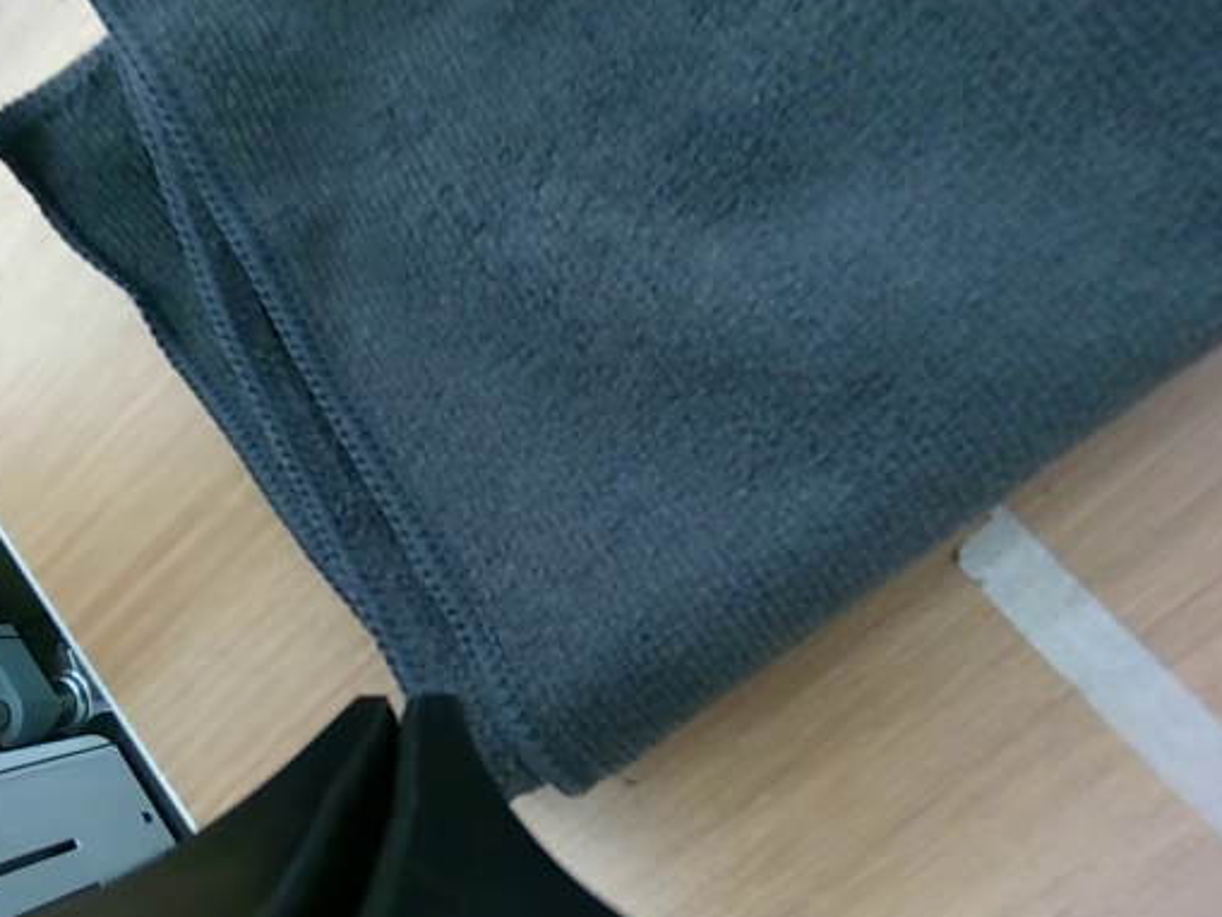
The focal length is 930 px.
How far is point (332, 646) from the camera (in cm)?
17.8
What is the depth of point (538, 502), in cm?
14.9
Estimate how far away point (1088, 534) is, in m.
0.145
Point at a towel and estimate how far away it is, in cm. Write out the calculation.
Pixel: (695, 258)
Edges: (159, 345), (1213, 345)
Apparent span = 1213 - 159 = 1054 px
Real span ≈ 17.3 cm
Depth = focal length × real span / apparent span = 930 × 17.3 / 1054 = 15.3 cm
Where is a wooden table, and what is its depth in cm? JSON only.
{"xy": [863, 855], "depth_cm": 14.9}
